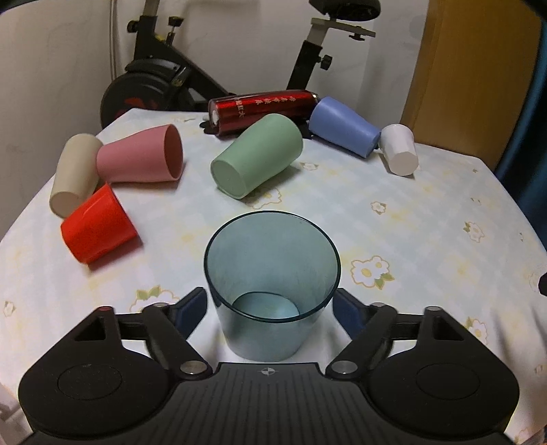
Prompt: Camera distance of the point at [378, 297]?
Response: 21.3 centimeters.

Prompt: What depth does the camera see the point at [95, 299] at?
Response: 18.6 centimeters.

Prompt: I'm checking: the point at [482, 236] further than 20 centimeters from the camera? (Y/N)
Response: Y.

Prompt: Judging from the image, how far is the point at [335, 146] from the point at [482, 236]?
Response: 27.6 centimeters.

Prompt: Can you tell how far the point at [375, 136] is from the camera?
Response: 34.8 centimeters.

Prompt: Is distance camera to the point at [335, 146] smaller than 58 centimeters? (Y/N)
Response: Y.

